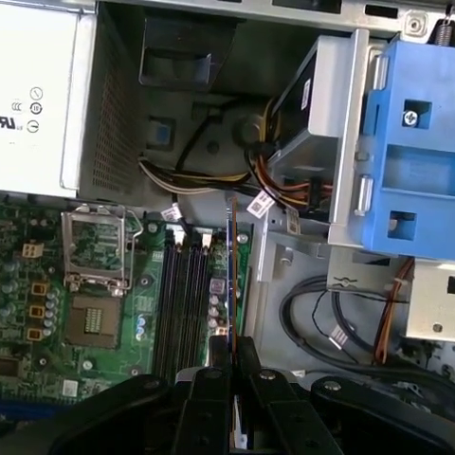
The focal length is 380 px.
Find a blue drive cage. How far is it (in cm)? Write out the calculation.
Location: (426, 118)
Endpoints: (407, 254), (435, 46)
Apparent size = sqrt((435 - 407)**2 + (254 - 46)**2) = 210 px
True size ~ 8.1 cm
Distance = focal length * true size / apparent size = 380 * 8.1 / 210 = 14.7 cm
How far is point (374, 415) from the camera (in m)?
0.092
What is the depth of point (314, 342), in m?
0.318
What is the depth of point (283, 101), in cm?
22.7
